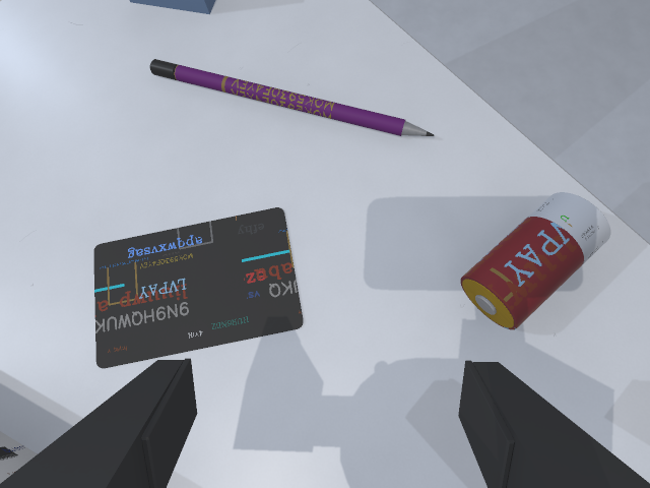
Query: Calculate the end-effector-frame translation, excluding approach, that aligns the gripper with the battery at [535, 258]. Use cm. No need to be exact. Return JSON. Positive means left and down.
Result: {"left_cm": -7, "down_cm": -2}
Query: Side offset from my fingertips to the pen at [287, 99]? Use cm. No need to be exact. Return JSON. Use signs: + is left.
Result: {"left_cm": 2}
Query: Side offset from my fingertips to the card at [194, 288]? Use cm. No need to be exact. Return JSON. Count left as positive.
Result: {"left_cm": 6}
Query: how far point [327, 421] from gripper fingers
Use cm. No need to be exact. Return JSON.
Result: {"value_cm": 6}
Query: Relative to the gripper, where exactly is point [311, 72]: left/right, above/below, ahead/behind? Use cm. No need to be exact. Return JSON. Use signs: + is left and down and forward.
Result: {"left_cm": 1, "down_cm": -8, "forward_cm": 14}
Query: How far in the gripper's pointing direction does the battery at [535, 258] lie beyond the fingertips? Use cm. No need to be exact. Return JSON.
Result: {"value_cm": 5}
Query: In the wrist camera image, what side-to-side and up-down translation aligns the tool tip with point [348, 456]? Use cm. No need to be exact. Return JSON. Positive means left and down.
Result: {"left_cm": -1, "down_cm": 6}
